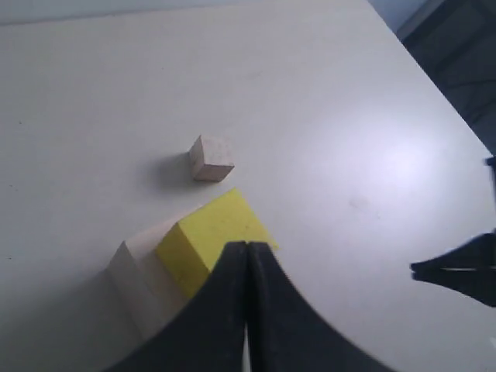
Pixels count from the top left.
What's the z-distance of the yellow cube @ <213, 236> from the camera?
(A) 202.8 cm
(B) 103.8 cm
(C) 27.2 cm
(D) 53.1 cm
C

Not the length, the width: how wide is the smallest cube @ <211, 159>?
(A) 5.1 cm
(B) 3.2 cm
A

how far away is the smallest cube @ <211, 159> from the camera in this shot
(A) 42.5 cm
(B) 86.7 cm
A

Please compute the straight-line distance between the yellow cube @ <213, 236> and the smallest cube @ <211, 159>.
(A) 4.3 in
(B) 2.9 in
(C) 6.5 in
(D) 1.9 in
C

